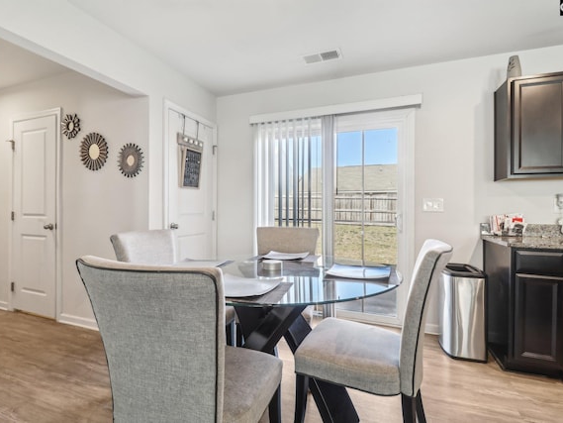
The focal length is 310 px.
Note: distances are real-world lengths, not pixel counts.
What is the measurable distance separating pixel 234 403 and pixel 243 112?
3.17 m

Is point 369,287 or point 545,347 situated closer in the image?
point 369,287

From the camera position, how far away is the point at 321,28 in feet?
7.64

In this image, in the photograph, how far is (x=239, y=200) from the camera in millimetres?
3656

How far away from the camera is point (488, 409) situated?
1.83 metres

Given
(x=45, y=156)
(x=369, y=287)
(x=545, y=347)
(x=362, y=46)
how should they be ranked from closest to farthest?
(x=369, y=287) → (x=545, y=347) → (x=362, y=46) → (x=45, y=156)

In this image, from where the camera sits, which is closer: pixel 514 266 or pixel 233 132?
pixel 514 266

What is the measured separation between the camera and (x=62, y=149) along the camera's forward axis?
3.09 metres

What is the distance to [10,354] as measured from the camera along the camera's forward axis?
94.8 inches

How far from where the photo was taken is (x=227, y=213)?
370 centimetres

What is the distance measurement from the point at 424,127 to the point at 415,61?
1.97 ft

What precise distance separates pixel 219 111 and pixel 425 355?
128 inches

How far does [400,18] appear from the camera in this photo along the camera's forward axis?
87.4 inches

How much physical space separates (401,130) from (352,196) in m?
0.79

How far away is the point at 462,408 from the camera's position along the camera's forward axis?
1.83 metres

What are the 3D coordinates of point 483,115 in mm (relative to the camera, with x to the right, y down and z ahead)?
(1788, -852, 2805)

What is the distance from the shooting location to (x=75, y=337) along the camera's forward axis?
2.74m

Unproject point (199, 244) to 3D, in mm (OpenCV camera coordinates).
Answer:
(-916, 363, 3431)

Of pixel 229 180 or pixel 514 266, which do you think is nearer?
pixel 514 266

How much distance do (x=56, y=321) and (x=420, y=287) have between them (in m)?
3.49

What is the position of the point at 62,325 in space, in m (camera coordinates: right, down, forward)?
(-2.17, 1.13, 3.02)

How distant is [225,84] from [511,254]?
9.91 feet

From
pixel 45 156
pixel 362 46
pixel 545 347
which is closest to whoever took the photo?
pixel 545 347
